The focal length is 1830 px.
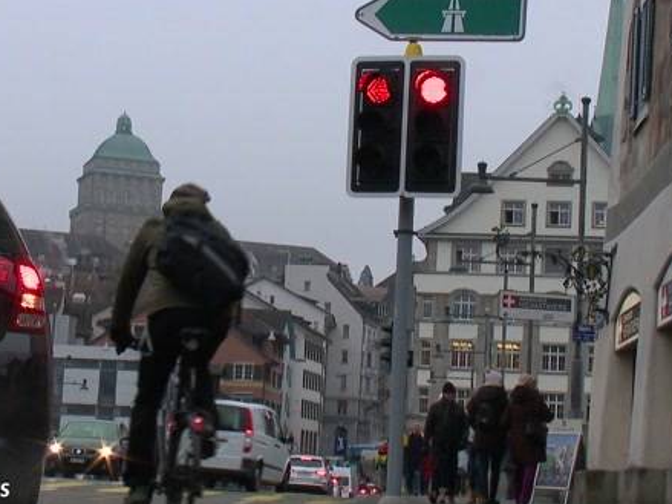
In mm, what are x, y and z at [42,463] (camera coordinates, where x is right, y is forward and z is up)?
(-1231, 7696, -885)

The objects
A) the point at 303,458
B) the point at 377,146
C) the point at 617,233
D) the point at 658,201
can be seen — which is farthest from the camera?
the point at 303,458

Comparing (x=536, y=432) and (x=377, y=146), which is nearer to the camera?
(x=377, y=146)

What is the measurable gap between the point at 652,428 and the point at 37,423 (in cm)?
1585

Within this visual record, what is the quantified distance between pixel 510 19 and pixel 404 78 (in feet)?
2.81

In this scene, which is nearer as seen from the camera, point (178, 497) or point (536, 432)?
point (178, 497)

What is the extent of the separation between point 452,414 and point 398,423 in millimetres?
9855

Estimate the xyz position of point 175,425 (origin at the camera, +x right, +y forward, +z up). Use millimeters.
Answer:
(-659, 7527, -709)

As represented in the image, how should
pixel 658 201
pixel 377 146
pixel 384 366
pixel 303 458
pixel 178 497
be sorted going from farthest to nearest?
pixel 303 458 → pixel 658 201 → pixel 384 366 → pixel 377 146 → pixel 178 497

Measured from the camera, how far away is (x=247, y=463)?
35996mm

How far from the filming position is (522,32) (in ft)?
42.0

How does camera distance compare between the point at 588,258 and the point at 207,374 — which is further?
the point at 588,258

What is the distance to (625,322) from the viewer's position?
86.3 feet

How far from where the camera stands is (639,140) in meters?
25.6

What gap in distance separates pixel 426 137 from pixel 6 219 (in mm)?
5372

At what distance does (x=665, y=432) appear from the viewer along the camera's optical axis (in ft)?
73.3

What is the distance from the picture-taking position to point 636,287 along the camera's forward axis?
81.7ft

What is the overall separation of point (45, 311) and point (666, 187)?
51.0ft

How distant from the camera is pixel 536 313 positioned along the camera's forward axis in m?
29.9

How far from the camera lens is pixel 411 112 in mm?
12759

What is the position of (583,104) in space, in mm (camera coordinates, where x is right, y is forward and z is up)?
(5942, 43913, 3521)

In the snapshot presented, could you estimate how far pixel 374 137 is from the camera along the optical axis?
12855 millimetres

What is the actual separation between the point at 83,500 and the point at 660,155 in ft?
32.1
